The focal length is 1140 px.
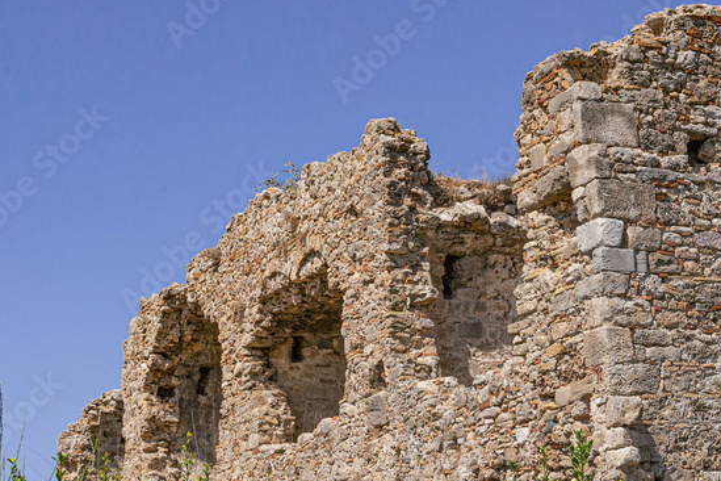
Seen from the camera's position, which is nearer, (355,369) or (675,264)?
(675,264)

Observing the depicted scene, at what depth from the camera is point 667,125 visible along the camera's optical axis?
8546 millimetres

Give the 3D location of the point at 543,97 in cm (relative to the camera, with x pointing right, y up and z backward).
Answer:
(141, 111, -889)

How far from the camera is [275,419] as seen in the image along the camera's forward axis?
13553mm

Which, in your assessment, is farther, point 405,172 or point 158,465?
point 158,465

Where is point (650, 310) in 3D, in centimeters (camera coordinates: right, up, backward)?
(203, -49, -805)

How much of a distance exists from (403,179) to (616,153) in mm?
3444

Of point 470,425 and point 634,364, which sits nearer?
point 634,364

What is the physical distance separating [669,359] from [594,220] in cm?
109

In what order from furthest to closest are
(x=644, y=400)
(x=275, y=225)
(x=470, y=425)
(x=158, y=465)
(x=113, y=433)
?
(x=113, y=433)
(x=158, y=465)
(x=275, y=225)
(x=470, y=425)
(x=644, y=400)

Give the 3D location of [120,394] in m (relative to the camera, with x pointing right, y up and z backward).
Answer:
(-4.08, -2.62, -19.19)

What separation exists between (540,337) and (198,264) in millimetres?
8350

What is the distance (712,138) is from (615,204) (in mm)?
1093

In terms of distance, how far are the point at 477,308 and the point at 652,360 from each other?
3908 mm

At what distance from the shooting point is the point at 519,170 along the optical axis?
903 centimetres

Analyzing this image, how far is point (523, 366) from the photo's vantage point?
8.70m

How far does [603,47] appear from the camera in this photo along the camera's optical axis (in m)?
8.71

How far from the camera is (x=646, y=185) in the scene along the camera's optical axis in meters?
8.33

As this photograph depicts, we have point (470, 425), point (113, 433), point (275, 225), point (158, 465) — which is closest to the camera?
point (470, 425)

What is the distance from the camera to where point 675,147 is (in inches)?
336

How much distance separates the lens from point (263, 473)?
13.3m

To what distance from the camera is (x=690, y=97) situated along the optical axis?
28.5ft

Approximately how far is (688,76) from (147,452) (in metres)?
10.3
